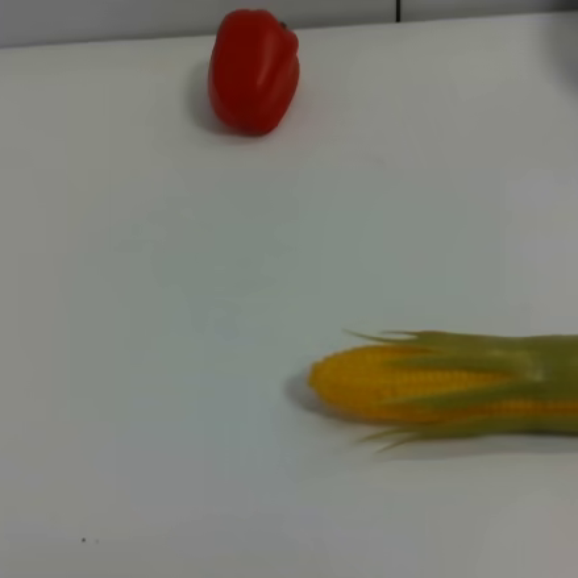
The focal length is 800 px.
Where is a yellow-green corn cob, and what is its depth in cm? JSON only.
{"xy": [435, 385], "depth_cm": 32.4}
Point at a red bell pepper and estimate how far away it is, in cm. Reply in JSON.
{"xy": [253, 71], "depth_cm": 45.9}
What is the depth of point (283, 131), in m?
0.487
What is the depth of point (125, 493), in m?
0.335
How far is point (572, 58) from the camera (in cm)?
51.5
